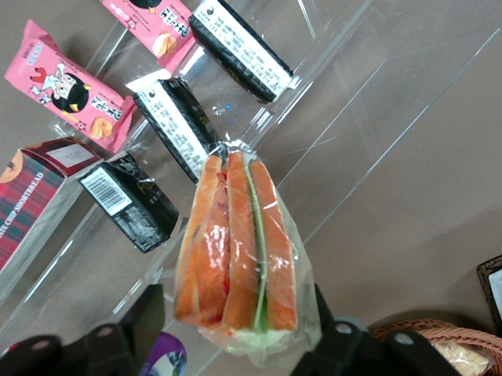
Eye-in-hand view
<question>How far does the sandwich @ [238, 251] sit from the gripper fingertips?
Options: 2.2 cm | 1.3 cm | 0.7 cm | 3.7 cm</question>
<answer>3.7 cm</answer>
